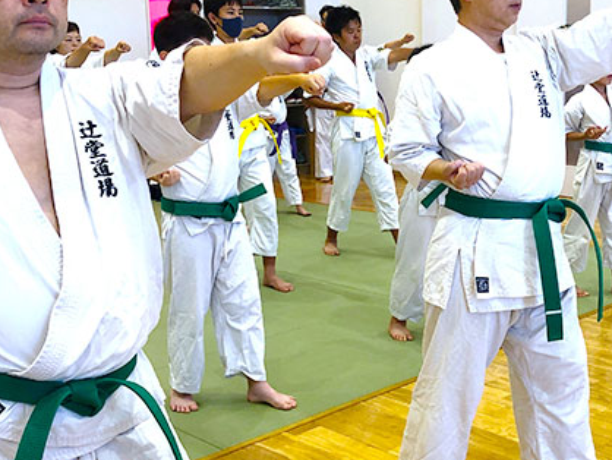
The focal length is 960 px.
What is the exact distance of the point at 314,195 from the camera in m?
8.50

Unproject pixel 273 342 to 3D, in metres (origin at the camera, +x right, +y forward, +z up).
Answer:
(-0.14, 4.28, -0.50)

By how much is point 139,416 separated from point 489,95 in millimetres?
1256

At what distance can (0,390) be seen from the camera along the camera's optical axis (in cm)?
153

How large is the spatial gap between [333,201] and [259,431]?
2795 mm

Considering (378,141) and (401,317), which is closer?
(401,317)

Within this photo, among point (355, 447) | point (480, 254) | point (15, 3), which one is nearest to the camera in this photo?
point (15, 3)

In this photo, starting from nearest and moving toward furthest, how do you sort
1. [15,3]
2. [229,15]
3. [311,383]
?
[15,3], [311,383], [229,15]

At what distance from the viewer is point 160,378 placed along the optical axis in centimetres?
386

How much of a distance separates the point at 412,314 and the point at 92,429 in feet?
9.21

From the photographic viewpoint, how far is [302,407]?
11.4 ft

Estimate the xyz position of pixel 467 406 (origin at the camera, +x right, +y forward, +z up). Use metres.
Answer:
(0.43, 2.53, -0.47)

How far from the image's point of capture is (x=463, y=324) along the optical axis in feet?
8.10

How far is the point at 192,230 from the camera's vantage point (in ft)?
11.0

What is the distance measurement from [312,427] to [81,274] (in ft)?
6.49

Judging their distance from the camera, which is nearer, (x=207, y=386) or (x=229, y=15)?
(x=207, y=386)

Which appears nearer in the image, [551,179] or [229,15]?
[551,179]

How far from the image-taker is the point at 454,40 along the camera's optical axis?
2524 mm

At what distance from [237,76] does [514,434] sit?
2.10 metres

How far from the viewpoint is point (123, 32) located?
8786 mm

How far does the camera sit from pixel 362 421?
3349 millimetres

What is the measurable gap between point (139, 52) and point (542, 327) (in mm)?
7076

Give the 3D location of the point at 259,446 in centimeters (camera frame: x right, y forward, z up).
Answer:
(-15, 319, -71)
